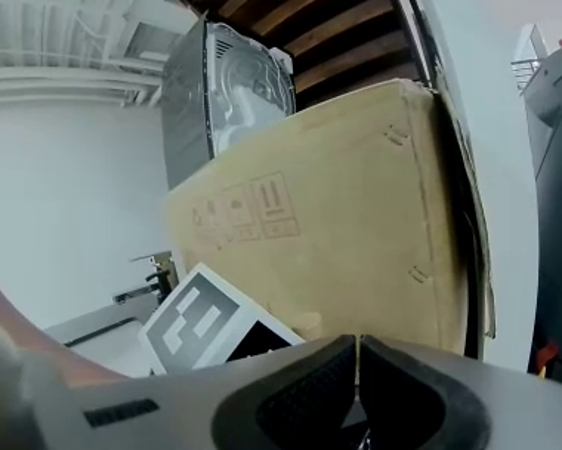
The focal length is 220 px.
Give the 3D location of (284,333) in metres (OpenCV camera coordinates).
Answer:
(0.000, 0.057, 0.115)

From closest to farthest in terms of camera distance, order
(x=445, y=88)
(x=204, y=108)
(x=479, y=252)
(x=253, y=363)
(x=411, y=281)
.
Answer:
1. (x=253, y=363)
2. (x=445, y=88)
3. (x=479, y=252)
4. (x=411, y=281)
5. (x=204, y=108)

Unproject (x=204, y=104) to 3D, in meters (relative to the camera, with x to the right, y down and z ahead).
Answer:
(-0.318, -0.459, 0.844)

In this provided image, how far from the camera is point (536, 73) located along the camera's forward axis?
0.234 m

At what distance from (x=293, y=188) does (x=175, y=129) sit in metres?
1.044

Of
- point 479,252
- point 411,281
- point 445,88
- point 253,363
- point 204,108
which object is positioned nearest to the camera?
point 253,363

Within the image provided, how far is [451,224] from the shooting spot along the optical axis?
0.159 metres

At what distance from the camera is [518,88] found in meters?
0.173

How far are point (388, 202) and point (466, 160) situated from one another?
70 millimetres

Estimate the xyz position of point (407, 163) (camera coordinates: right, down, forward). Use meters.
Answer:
(0.093, -0.048, 0.146)

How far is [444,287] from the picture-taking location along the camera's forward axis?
0.161 meters

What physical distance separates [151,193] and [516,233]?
2.867 metres

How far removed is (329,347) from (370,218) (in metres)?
0.119

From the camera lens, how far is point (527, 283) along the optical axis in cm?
20.2

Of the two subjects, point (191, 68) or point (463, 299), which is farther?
point (191, 68)

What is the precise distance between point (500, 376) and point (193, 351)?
0.441ft

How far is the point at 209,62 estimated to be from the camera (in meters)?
0.835

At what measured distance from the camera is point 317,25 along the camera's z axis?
1.308 meters

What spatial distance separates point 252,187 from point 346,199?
4.54 inches

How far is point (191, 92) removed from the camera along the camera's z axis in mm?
898

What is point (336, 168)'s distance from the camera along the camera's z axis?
0.606ft

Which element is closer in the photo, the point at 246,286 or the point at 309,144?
the point at 309,144
